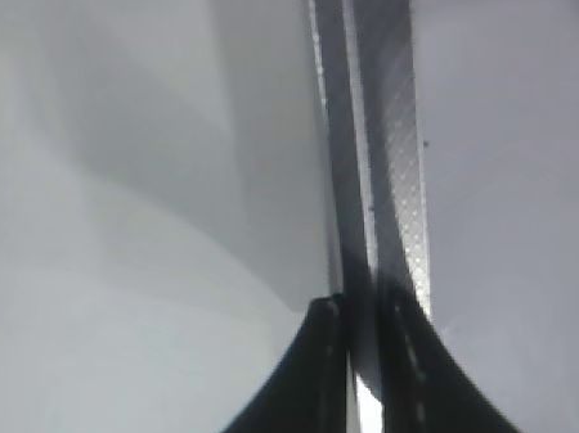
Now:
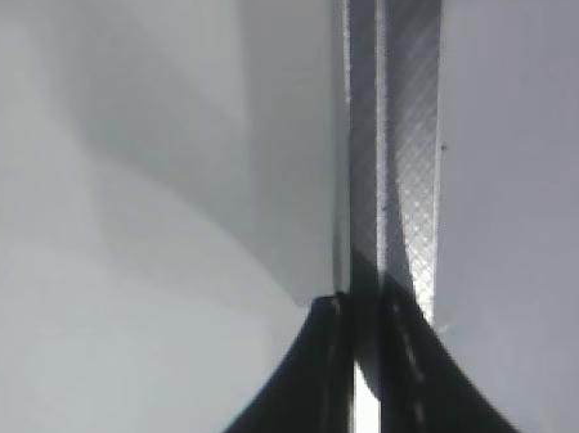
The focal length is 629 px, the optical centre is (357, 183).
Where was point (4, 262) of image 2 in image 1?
[2, 310]
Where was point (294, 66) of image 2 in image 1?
[264, 97]
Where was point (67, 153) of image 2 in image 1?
[53, 200]
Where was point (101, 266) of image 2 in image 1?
[95, 307]
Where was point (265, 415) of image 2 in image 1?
on the gripper
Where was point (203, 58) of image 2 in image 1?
[176, 97]
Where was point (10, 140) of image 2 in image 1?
out of view
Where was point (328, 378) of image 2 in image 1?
on the gripper
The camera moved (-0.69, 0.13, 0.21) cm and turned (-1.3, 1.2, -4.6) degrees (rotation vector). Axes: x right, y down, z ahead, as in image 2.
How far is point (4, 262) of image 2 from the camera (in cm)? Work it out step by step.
Match in image 1: (2, 310)
Lens distortion: small
Without the rotation = (2, 310) rotated by (1.3, -1.2, 4.6) degrees = (-23, 267)
Parallax in x = -23 - 4 = -27 px
Pixels from centre = -23 - 357 = -380 px
Depth = (focal length * move right - pixels from centre * move ahead) / parallax = (629 * (-0.69) - (-380) * 0.21) / (-27) = (-434.01 - (-79.8)) / (-27) = -354.21 / (-27) = 13.1 cm
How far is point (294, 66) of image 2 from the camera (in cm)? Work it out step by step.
Match in image 1: (264, 97)
Lens distortion: small
Without the rotation = (264, 97) rotated by (1.3, -1.2, 4.6) degrees = (258, 74)
Parallax in x = 258 - 294 = -36 px
Pixels from centre = 258 - 357 = -99 px
Depth = (focal length * move right - pixels from centre * move ahead) / parallax = (629 * (-0.69) - (-99) * 0.21) / (-36) = (-434.01 - (-20.79)) / (-36) = -413.22 / (-36) = 11.5 cm
